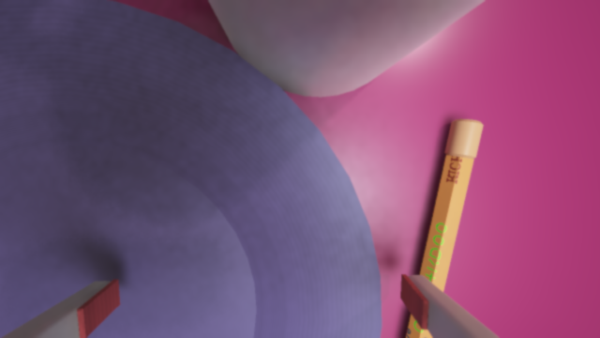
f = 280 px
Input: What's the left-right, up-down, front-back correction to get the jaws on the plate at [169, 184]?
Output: 3.6 cm to the left, 3.8 cm up and 0.9 cm forward from the fingertips.
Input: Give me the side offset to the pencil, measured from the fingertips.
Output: Roughly 7.1 cm to the right.
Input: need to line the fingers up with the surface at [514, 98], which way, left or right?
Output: Right, no doubt.
